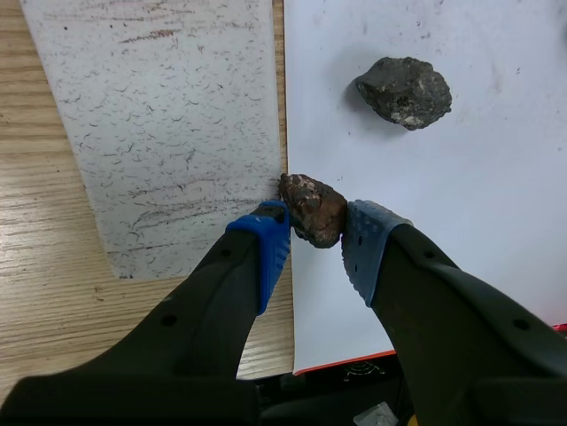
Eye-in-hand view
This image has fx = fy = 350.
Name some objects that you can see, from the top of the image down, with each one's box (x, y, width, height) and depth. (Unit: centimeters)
1. white paper sheet: [285, 0, 282, 372], 14.3 cm
2. white speckled tile: [21, 0, 259, 279], 9.9 cm
3. dark gray rock: [354, 57, 98, 73], 10.1 cm

